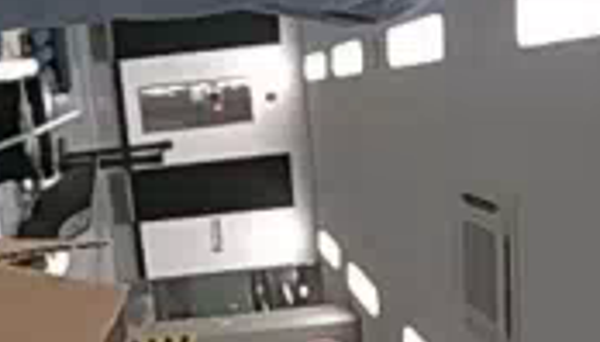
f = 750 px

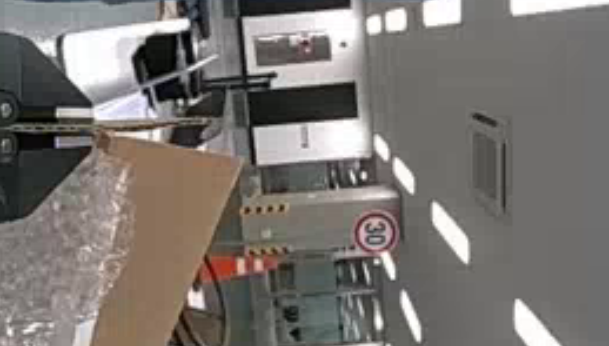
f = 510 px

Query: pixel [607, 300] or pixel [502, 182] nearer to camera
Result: Pixel [607, 300]
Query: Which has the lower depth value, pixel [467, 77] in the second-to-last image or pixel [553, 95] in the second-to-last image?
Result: Pixel [553, 95] in the second-to-last image
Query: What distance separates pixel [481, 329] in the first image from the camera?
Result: Roughly 4.55 m
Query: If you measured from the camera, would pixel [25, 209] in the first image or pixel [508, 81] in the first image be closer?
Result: Pixel [25, 209] in the first image
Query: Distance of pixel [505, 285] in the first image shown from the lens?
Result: Roughly 4.16 m
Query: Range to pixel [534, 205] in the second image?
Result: Roughly 3.54 m
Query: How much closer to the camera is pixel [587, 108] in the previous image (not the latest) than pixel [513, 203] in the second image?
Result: 0.66 m
